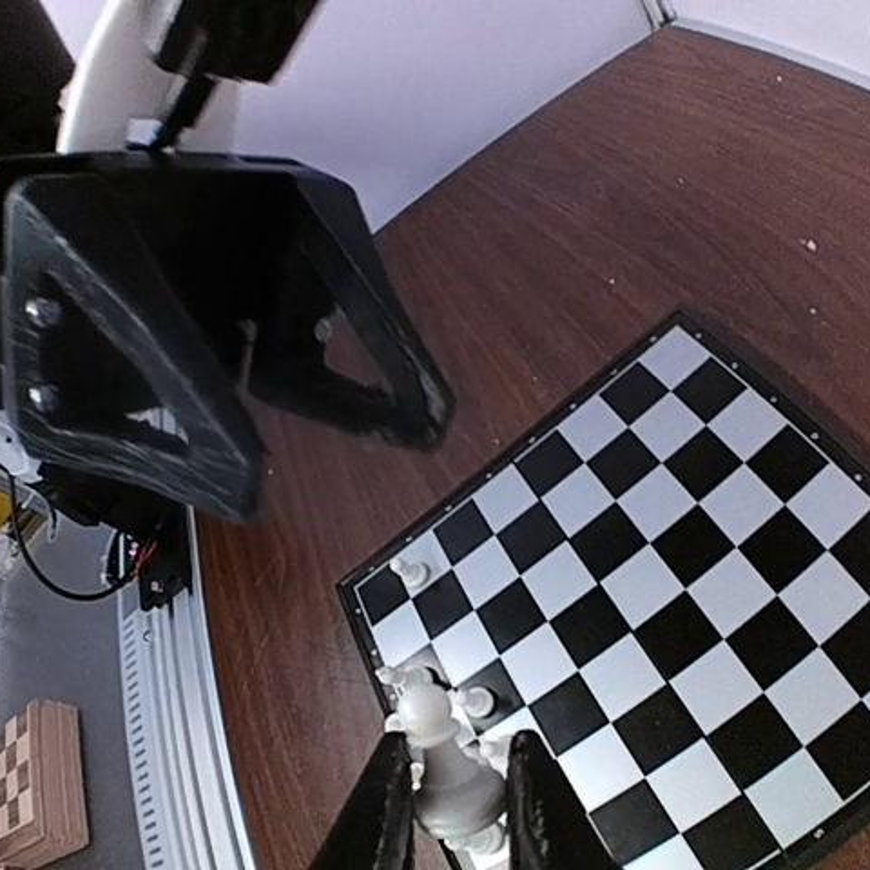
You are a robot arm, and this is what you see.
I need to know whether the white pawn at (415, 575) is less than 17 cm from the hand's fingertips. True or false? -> false
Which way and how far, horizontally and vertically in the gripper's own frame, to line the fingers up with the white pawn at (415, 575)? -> left by 2.3 cm and down by 13.3 cm
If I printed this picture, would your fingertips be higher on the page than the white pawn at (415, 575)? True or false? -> false
